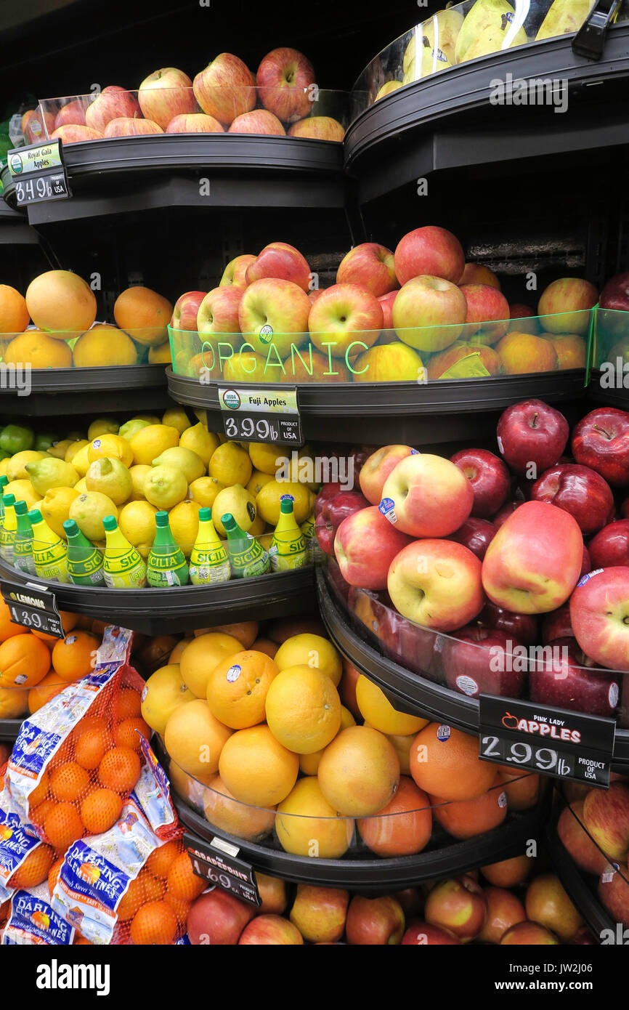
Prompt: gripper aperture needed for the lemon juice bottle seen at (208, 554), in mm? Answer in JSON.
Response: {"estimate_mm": 44}

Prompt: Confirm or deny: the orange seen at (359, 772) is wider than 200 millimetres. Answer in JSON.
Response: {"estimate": false}

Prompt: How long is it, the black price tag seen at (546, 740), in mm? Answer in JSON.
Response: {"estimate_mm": 103}

